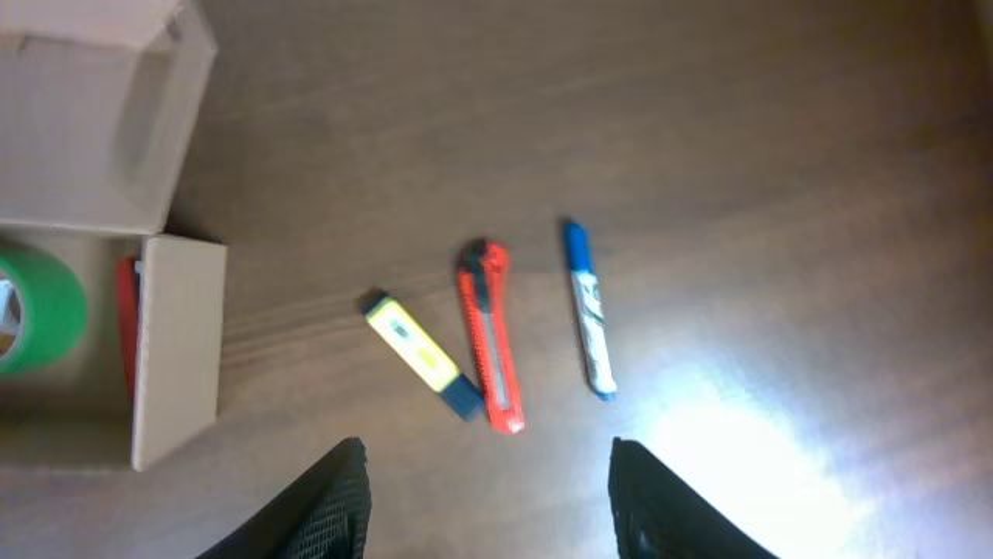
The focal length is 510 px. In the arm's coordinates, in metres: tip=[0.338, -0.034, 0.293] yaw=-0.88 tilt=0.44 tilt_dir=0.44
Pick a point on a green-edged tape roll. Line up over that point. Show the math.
Green-edged tape roll: pixel (47, 284)
Spot straight below the gripper: (449, 319)
Offset right in the image ≈ -0.273 m
Offset up in the image ≈ 0.027 m
Image right, in the arm's axes = (cos(yaw), sin(yaw)) = (cos(-0.88), sin(-0.88)) = (0.637, -0.771)
Image up, in the arm's axes = (-sin(yaw), cos(yaw)) = (0.771, 0.637)
Move = offset right × image right + offset up × image up = -0.273 × (0.637, -0.771) + 0.027 × (0.771, 0.637) = (-0.153, 0.228) m
New position = tip + move = (0.338, -0.034) + (-0.153, 0.228) = (0.185, 0.194) m
Distance to move = √((-0.153)² + 0.228²) = 0.275 m
Lined up to begin with (within 0.02 m)? 0.275 ≥ 0.02, so no
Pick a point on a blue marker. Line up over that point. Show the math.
Blue marker: pixel (577, 246)
Spot straight below the gripper: (449, 319)
Offset right in the image ≈ 0.099 m
Offset up in the image ≈ 0.058 m
Image right, in the arm's axes = (cos(yaw), sin(yaw)) = (cos(-0.88), sin(-0.88)) = (0.637, -0.771)
Image up, in the arm's axes = (-sin(yaw), cos(yaw)) = (0.771, 0.637)
Move = offset right × image right + offset up × image up = 0.099 × (0.637, -0.771) + 0.058 × (0.771, 0.637) = (0.108, -0.039) m
New position = tip + move = (0.338, -0.034) + (0.108, -0.039) = (0.446, -0.073) m
Distance to move = √(0.108² + (-0.039)²) = 0.115 m
Lined up to begin with (within 0.02 m)? 0.115 ≥ 0.02, so no
